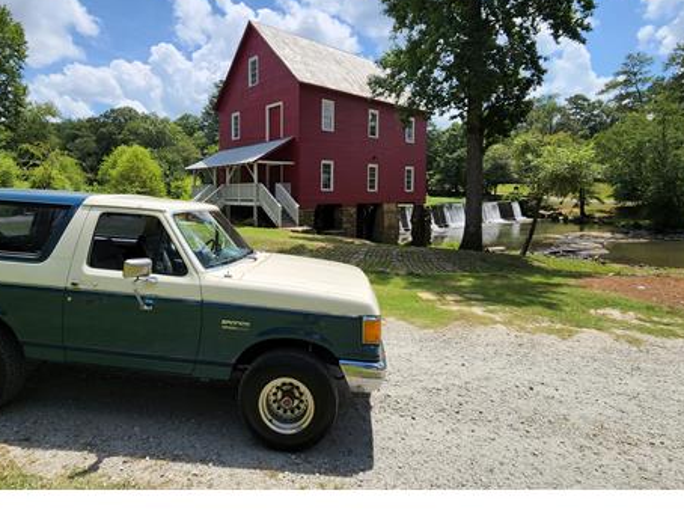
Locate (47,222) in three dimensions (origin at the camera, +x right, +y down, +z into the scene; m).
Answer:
(-2.86, -0.33, 3.76)

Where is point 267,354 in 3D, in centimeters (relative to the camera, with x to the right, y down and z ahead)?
(-67, 84, 370)

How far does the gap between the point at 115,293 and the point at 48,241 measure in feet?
2.84

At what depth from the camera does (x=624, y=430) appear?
15.4 ft

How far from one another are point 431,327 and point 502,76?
40.5 feet

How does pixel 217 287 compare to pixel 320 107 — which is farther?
pixel 320 107

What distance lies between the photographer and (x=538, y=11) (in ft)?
53.4

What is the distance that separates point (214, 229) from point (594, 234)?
39561 mm

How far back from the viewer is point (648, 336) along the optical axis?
8.00m

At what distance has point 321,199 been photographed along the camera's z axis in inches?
1000

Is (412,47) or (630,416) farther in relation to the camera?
(412,47)

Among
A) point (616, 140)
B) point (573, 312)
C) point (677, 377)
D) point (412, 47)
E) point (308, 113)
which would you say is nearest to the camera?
point (677, 377)

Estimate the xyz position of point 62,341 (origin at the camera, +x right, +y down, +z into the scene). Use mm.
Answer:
(-2607, 787, 3721)

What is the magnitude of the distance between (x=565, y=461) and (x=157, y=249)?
406 centimetres

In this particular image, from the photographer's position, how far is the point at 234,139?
91.9 feet

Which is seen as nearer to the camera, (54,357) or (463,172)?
(54,357)

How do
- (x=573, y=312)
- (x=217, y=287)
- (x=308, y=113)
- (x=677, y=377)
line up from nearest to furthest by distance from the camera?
(x=217, y=287), (x=677, y=377), (x=573, y=312), (x=308, y=113)

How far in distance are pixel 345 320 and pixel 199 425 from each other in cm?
175

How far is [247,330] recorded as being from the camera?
145 inches

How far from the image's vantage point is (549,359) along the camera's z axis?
21.5 ft

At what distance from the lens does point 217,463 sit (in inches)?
138

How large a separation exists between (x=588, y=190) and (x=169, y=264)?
20049 millimetres

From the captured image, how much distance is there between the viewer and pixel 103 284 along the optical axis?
365cm
